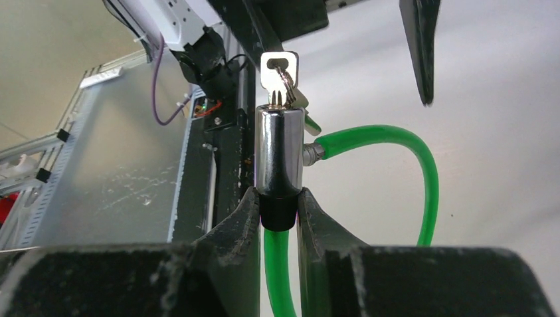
Any idea how far point [86, 163] is from point [395, 177]?
Options: 66.4 centimetres | 219.4 centimetres | 120.7 centimetres
66.4 centimetres
how much deeper in the frame is point [202, 173] than point [265, 14]
Options: 16.9 centimetres | 32.0 centimetres | 60.6 centimetres
32.0 centimetres
Give the depth of point [395, 177] relative to the camera.
Options: 39.6 centimetres | 19.1 centimetres | 9.2 centimetres | 82.1 centimetres
39.6 centimetres
How much farther than point [121, 195] is point [86, 163] from the camera?
Options: 10.0 centimetres | 4.2 centimetres | 6.5 centimetres | 15.5 centimetres
10.0 centimetres
